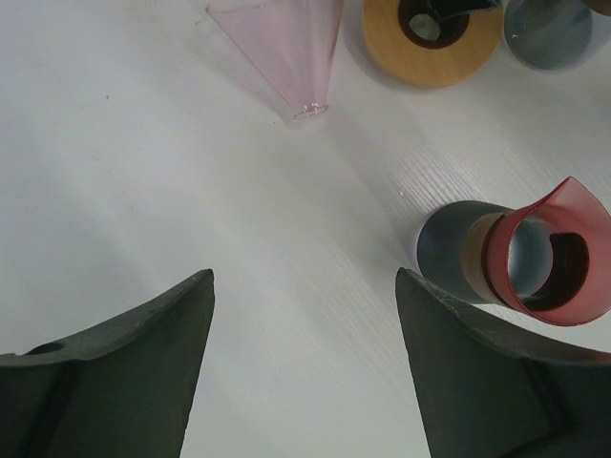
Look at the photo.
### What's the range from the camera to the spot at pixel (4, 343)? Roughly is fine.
32 cm

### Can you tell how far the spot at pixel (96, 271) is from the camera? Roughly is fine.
32 cm

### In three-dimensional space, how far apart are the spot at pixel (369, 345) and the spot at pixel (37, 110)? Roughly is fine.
36 cm

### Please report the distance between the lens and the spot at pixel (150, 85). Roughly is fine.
33 cm

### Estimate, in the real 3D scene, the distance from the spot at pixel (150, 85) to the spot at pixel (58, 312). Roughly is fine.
22 cm

